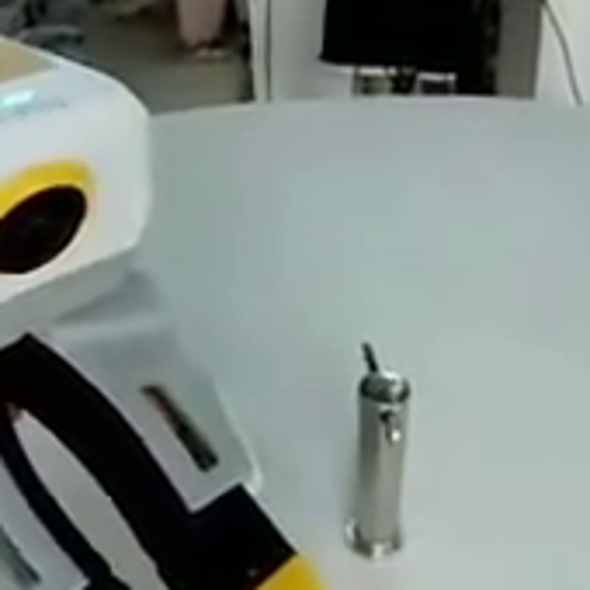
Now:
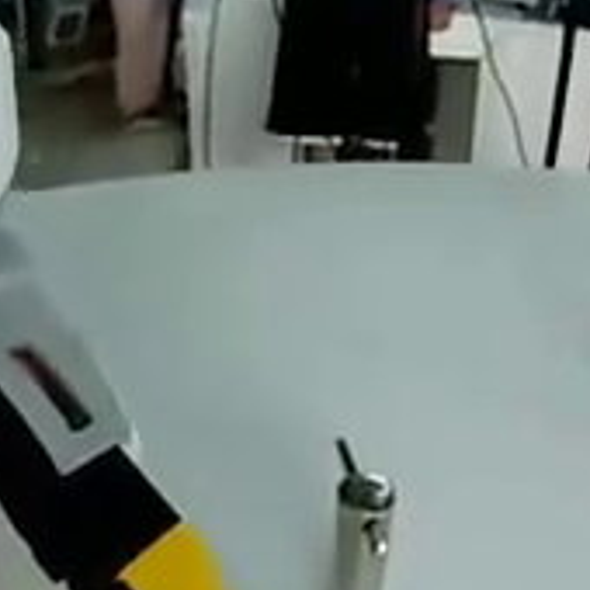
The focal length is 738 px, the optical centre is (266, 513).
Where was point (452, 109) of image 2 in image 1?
[515, 42]
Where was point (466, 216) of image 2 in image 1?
[511, 152]
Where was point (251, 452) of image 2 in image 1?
[295, 364]
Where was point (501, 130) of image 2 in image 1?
[557, 66]
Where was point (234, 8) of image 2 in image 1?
out of view
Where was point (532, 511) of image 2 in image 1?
[553, 424]
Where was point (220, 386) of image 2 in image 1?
[269, 305]
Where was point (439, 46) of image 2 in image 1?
out of view
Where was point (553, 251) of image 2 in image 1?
out of view
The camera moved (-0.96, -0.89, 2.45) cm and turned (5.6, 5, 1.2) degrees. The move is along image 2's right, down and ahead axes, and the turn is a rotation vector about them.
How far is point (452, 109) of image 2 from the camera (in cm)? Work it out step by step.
Match in image 1: (515, 42)
Lens distortion: too large to triangulate
Depth ≈ 181.4 cm
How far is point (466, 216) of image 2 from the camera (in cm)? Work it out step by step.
Match in image 1: (511, 152)
Lens distortion: too large to triangulate
Depth ≈ 44.4 cm
